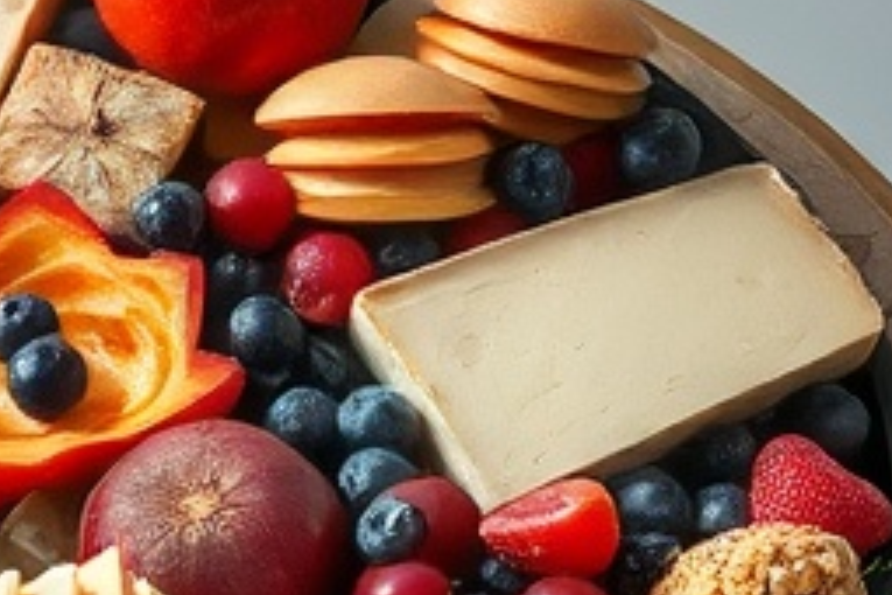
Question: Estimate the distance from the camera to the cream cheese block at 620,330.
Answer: 123 cm

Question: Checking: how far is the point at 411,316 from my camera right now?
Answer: 124 cm

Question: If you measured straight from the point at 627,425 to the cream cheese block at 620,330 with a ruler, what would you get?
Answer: 3 cm

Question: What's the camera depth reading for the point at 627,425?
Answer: 121 cm

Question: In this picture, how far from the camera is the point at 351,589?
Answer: 119 cm

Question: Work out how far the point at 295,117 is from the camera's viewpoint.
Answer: 128 cm

